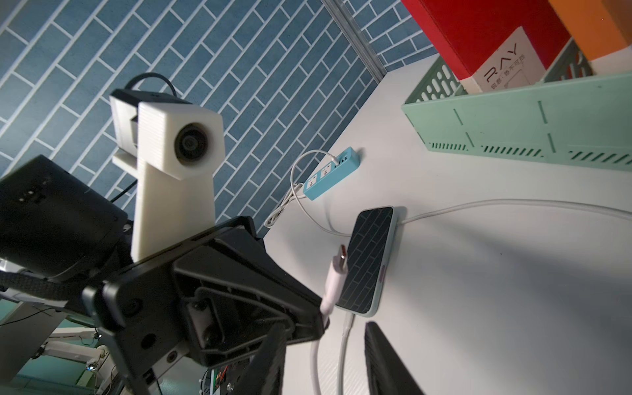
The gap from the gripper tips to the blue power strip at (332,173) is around 43.6 cm.
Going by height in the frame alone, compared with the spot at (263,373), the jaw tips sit higher.
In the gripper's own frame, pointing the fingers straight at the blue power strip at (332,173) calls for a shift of 2.7 cm to the right and 8.2 cm down.
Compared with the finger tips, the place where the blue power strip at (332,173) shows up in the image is higher.
